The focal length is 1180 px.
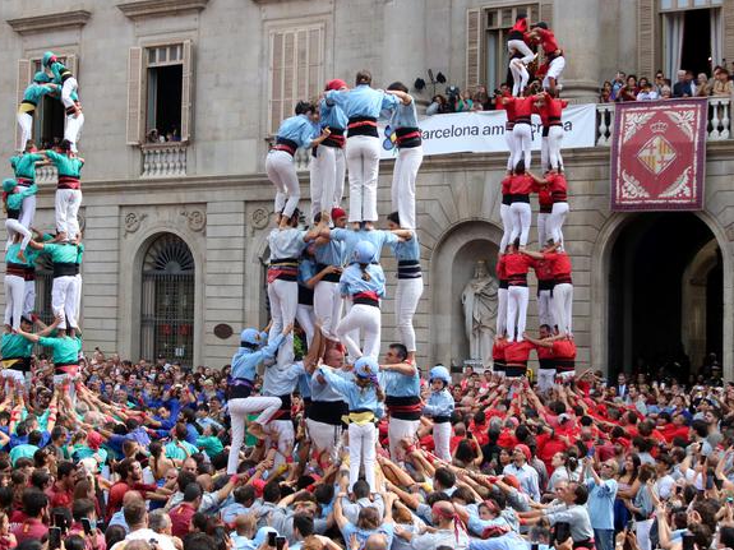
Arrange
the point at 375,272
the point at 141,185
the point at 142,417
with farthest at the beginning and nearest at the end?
the point at 141,185, the point at 142,417, the point at 375,272

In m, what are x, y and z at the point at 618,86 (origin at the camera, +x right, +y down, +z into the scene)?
(5.34, -4.01, 25.30)

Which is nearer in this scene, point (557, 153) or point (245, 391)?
point (245, 391)

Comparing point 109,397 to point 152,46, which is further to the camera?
point 152,46

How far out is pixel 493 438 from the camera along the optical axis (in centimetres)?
1464

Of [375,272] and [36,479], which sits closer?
[36,479]

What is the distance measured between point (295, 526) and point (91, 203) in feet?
82.8

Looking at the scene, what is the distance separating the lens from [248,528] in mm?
9194

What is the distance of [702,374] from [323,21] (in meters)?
12.5

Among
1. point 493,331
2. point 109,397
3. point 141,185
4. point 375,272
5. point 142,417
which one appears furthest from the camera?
point 141,185

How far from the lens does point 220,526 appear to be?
8.62 meters

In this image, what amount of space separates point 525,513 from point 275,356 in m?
3.86

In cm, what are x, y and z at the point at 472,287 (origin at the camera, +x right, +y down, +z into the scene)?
(242, 29, 2705)

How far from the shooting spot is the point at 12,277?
20.0 metres

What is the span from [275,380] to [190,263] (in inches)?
730

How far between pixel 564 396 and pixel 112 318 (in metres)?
16.5

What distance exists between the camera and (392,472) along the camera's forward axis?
12819mm

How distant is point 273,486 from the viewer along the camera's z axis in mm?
10346

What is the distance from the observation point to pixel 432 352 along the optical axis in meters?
27.1

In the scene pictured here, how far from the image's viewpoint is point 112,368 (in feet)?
86.9

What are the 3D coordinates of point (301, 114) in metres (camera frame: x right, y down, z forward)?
(-0.80, -1.97, 14.49)

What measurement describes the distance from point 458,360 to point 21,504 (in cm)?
1829

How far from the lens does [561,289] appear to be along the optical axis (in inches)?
787
